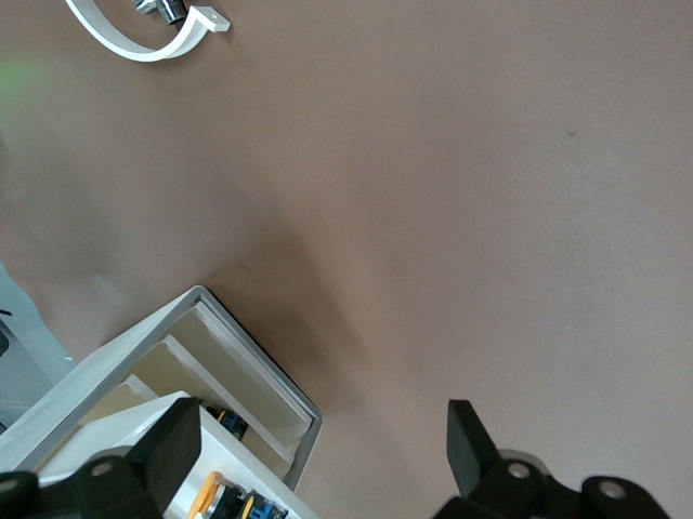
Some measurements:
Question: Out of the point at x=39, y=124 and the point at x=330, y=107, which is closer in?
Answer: The point at x=330, y=107.

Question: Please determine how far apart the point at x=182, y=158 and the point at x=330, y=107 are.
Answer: 7.6 inches.

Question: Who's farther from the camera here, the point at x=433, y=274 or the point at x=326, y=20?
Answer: The point at x=433, y=274.

